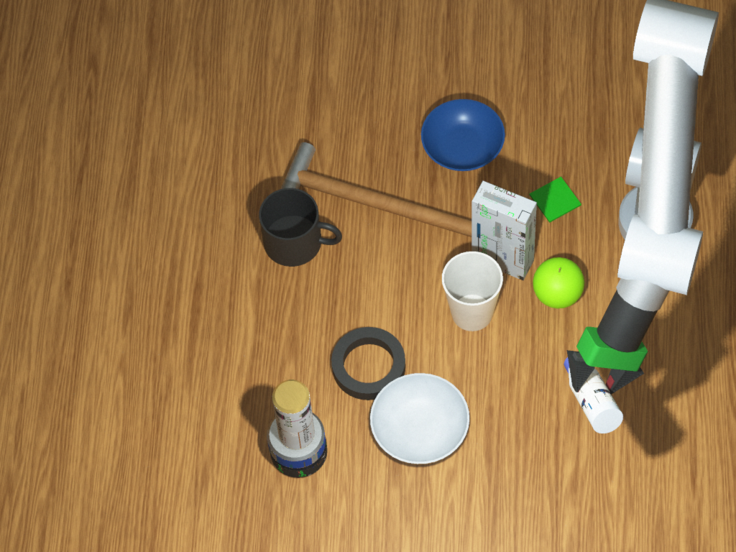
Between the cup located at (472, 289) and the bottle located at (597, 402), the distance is 47 cm.
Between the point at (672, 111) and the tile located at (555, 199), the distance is 62 cm.
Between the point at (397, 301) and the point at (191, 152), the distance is 43 cm.
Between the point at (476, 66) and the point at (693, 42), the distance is 79 cm.
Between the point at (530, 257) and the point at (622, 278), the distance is 48 cm.
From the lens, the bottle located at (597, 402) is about 324 cm away.
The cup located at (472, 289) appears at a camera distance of 366 cm.
